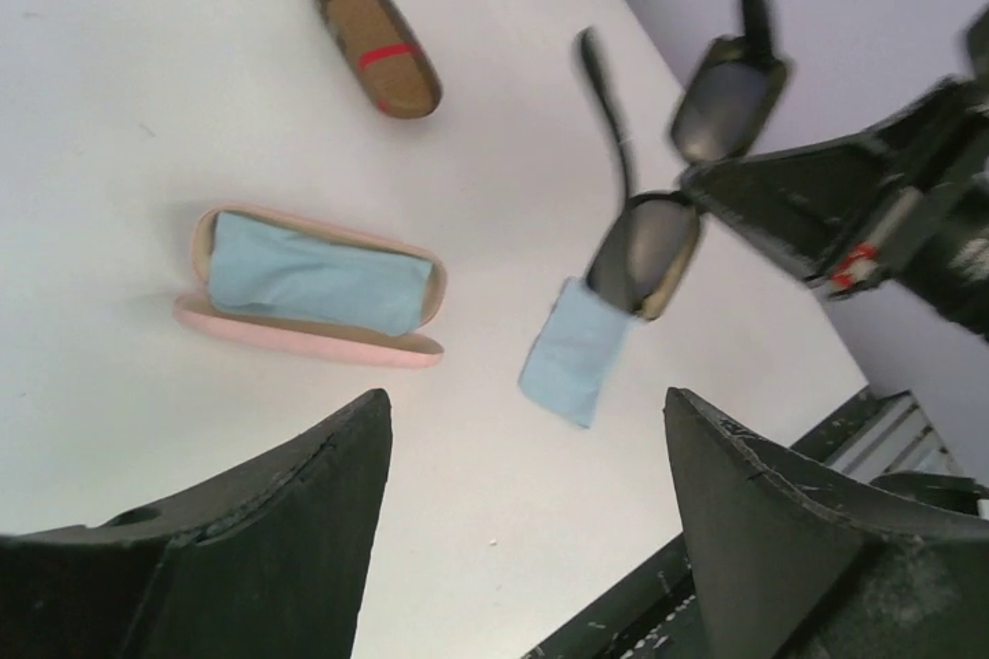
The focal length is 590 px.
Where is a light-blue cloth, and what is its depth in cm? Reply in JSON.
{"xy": [286, 275], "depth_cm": 38.1}
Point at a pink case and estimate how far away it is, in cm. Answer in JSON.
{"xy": [348, 343], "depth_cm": 35.0}
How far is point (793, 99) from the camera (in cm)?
72.2
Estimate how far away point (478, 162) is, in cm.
53.6
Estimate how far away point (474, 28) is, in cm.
61.5
